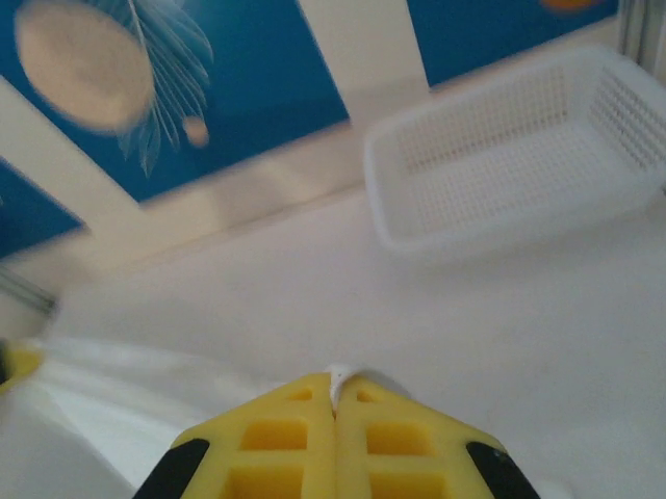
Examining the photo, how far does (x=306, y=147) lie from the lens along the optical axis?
662 millimetres

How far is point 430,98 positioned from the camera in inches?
23.90

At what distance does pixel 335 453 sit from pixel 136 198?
2.500 feet

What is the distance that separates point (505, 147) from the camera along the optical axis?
2.088 ft

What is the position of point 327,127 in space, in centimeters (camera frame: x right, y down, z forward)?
(-0.6, -19.0, 63.6)

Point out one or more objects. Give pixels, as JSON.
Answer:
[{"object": "white plastic mesh basket", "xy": [489, 231]}]

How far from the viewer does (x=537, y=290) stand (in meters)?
0.485

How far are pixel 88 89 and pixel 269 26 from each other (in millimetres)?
276

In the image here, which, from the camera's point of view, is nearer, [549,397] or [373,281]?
[549,397]

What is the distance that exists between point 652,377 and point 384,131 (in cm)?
44.6

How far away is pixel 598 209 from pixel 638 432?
0.747 feet

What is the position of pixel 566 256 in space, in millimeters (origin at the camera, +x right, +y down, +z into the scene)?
(288, 8, 496)

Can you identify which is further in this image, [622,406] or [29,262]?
[29,262]

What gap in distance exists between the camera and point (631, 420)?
376mm

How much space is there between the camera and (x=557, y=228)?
48.1 centimetres

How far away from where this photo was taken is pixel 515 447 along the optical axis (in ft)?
1.311

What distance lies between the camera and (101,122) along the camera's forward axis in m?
0.613

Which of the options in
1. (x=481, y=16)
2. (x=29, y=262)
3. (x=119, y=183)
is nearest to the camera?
(x=481, y=16)
